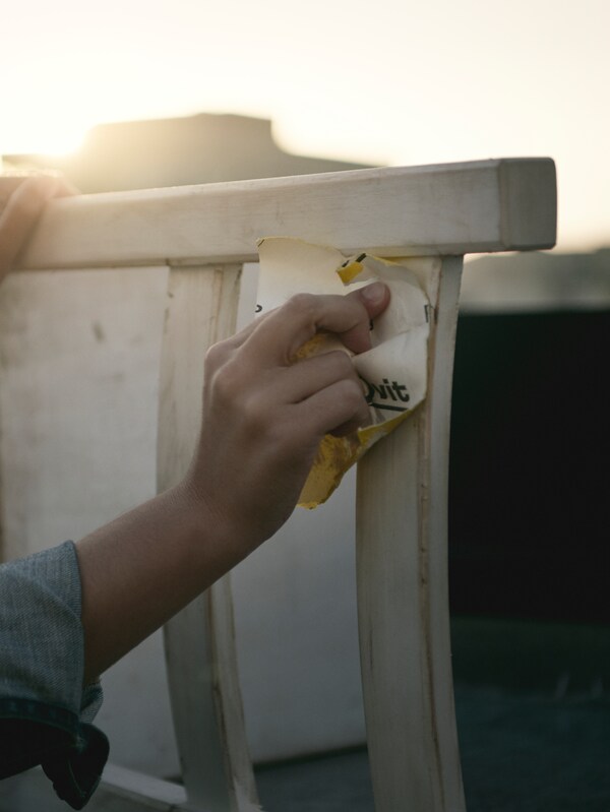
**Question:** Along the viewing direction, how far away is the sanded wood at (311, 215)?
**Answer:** About 97.7 cm.

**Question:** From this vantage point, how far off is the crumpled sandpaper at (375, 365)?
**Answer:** The camera is 92.8 cm from the crumpled sandpaper at (375, 365).

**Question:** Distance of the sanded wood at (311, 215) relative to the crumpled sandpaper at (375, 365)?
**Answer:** I'd say 11.0 cm.

